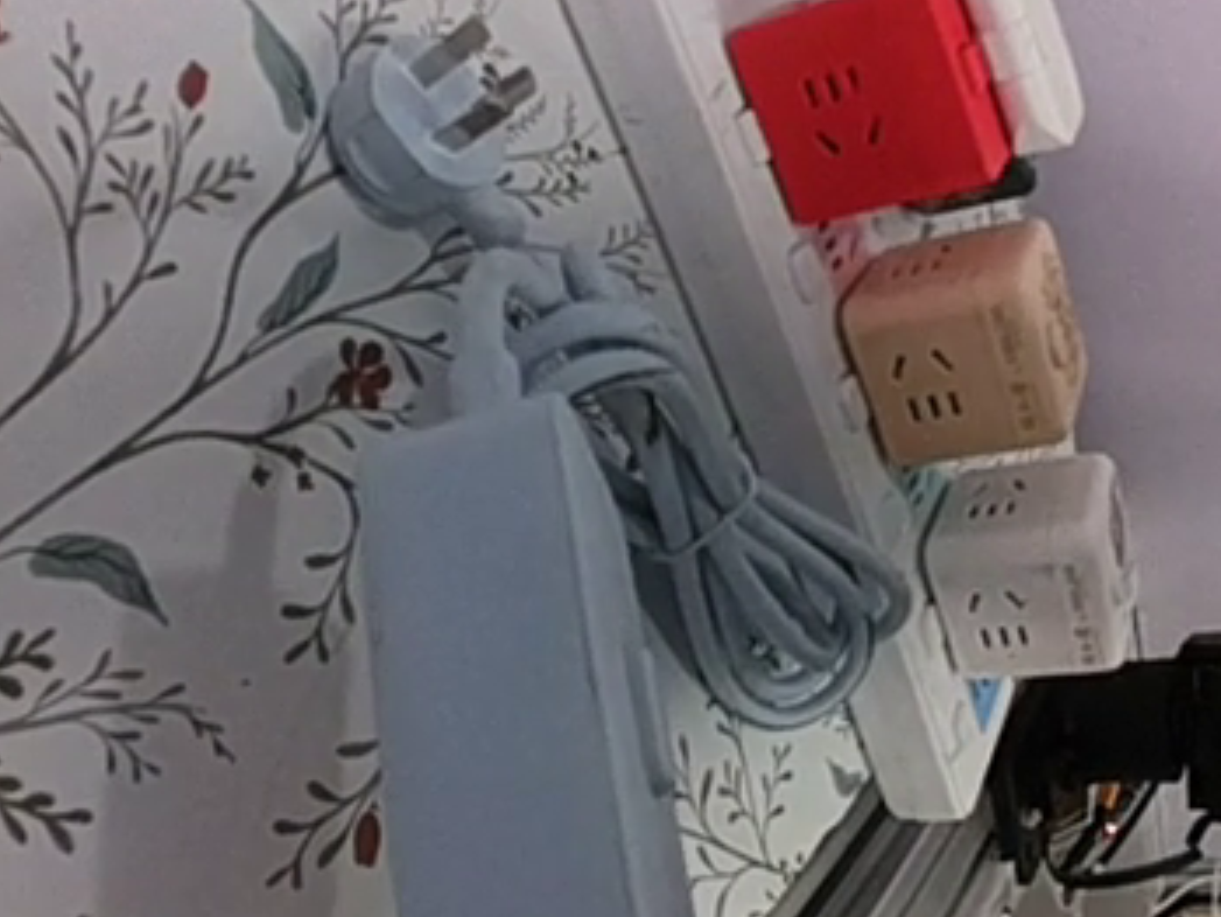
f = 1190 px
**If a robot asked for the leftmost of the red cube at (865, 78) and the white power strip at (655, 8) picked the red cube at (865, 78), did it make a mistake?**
Yes.

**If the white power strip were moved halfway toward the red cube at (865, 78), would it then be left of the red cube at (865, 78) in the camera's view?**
Yes.

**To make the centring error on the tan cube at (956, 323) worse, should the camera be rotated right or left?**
Left.

